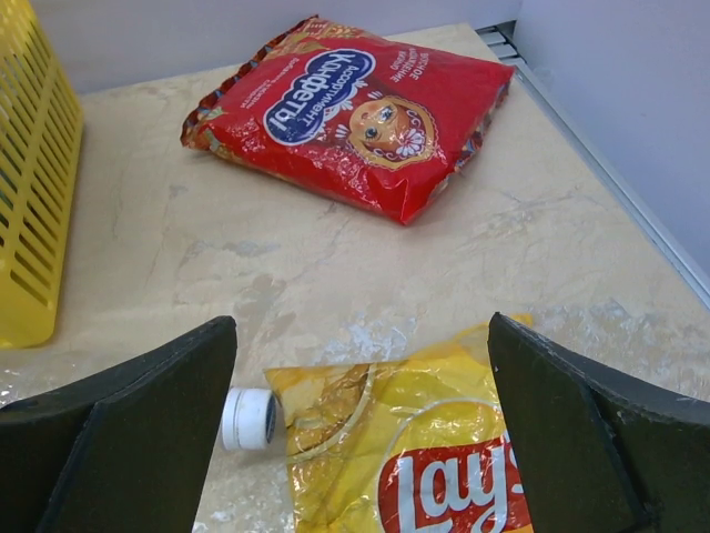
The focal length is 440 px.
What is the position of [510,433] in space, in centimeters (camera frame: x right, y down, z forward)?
(4.3, 4.6, 12.6)

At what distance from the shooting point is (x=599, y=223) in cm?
32.8

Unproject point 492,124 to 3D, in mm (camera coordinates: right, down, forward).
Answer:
(117, -135, 396)

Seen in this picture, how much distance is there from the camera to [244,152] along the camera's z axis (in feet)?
1.15

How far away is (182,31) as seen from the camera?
0.44 metres

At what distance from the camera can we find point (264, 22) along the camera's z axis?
0.45m

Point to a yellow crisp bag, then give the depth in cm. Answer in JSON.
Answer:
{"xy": [422, 455], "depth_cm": 20.5}

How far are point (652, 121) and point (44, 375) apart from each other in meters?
0.48

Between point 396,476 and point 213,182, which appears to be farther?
point 213,182

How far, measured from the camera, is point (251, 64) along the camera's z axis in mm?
422

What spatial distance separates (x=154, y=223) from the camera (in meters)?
0.35

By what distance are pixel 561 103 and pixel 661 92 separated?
0.12 m

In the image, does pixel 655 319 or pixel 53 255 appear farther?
pixel 53 255

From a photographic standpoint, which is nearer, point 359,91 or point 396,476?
point 396,476

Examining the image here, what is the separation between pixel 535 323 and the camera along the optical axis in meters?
0.28

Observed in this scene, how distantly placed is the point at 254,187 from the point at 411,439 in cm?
24.6

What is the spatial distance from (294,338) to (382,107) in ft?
0.63

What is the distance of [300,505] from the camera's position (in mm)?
194
